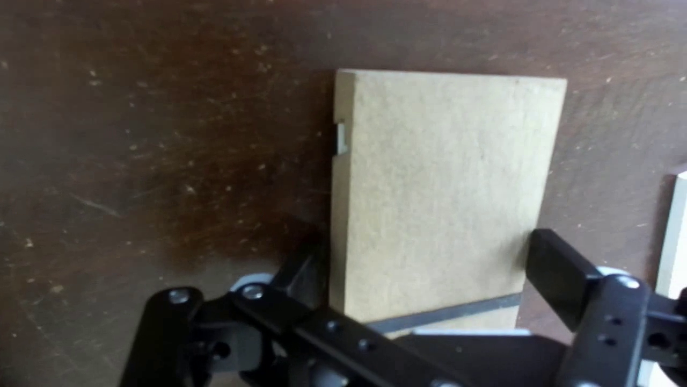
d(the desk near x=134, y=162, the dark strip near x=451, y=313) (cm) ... 12
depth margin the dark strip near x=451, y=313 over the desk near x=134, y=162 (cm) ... 3
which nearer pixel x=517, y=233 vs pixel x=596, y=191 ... pixel x=517, y=233
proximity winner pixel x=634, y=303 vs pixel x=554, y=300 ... pixel x=634, y=303
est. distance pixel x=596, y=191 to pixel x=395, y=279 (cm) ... 12
